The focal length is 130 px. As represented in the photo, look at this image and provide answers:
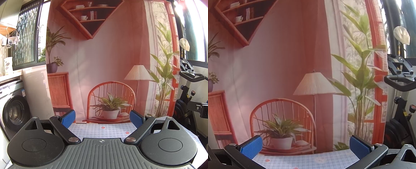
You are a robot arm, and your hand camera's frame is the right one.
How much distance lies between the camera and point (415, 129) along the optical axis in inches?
31.42

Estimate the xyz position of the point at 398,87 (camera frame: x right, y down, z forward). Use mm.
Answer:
(434, 1, 574)

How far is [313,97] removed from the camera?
2.552 ft

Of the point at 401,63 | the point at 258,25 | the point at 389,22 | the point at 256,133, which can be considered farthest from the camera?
the point at 389,22

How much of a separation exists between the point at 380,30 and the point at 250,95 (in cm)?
93.3

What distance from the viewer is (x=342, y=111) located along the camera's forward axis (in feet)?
2.64

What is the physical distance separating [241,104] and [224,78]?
0.20 metres

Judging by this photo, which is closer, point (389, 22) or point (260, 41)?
point (260, 41)

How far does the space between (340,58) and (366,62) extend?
0.557 feet

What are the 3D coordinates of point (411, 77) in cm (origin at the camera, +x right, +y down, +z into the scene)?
(67.4, -7.7, 73.2)

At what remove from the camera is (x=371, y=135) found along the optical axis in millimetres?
831

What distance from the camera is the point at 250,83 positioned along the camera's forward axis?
0.74 meters

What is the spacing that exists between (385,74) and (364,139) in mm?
470

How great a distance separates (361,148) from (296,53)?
69.4 centimetres

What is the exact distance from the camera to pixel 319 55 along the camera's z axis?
752 millimetres

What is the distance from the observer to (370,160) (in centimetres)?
6.4

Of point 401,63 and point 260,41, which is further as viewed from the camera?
point 401,63

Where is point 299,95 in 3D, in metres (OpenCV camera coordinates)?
(-0.070, 0.064, 0.769)

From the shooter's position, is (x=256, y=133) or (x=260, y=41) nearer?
(x=260, y=41)

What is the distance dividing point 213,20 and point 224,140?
0.87m

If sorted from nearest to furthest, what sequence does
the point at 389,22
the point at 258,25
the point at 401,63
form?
the point at 258,25 → the point at 401,63 → the point at 389,22

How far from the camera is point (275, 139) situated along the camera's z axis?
79.0 cm

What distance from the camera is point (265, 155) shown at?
79.5cm
